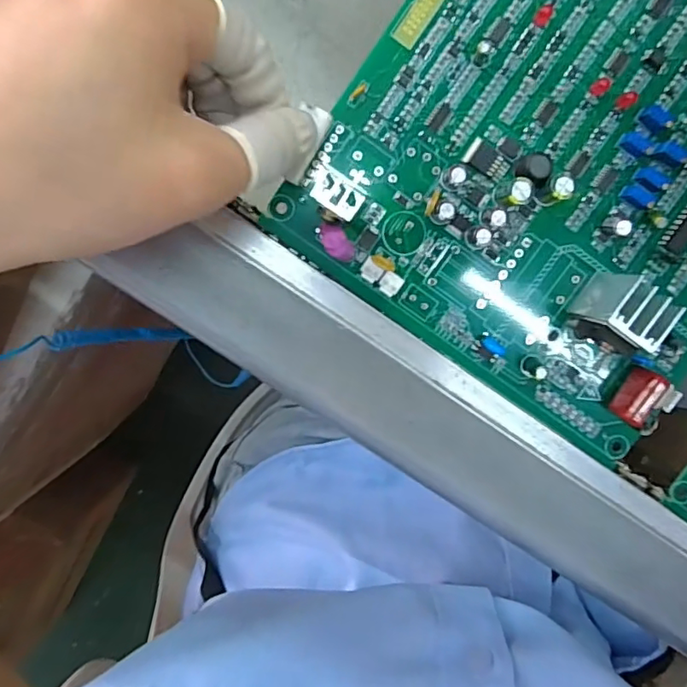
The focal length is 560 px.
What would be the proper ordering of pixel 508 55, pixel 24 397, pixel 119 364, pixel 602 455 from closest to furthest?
pixel 508 55 → pixel 602 455 → pixel 24 397 → pixel 119 364

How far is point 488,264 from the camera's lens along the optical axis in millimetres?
215

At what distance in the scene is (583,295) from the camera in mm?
215

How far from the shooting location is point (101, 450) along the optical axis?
35.09 inches

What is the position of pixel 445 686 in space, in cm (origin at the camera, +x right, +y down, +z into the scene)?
(3.9, 12.7, 21.0)

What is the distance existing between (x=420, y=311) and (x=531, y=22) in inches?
4.55

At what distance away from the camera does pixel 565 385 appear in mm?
223

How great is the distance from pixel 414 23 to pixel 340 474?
0.271 metres

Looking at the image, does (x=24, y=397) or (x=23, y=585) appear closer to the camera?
(x=24, y=397)

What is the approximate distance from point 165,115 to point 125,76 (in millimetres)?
13

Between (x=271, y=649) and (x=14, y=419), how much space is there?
1.340 ft

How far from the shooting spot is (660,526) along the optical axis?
0.221m

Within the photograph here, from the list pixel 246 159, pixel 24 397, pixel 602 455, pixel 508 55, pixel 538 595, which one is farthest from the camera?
pixel 24 397

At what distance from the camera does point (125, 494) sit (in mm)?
1049

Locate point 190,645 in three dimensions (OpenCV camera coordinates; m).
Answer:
(-0.051, 0.103, 0.201)

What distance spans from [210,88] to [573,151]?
13.4 centimetres

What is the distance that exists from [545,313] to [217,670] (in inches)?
6.76

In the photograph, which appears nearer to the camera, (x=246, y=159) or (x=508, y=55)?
(x=246, y=159)

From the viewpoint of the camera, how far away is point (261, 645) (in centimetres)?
20.5

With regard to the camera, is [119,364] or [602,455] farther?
[119,364]

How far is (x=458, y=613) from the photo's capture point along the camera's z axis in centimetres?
24.1

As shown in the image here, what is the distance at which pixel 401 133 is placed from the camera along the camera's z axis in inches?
8.18

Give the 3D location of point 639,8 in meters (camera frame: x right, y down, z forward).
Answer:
(0.112, -0.126, 0.195)
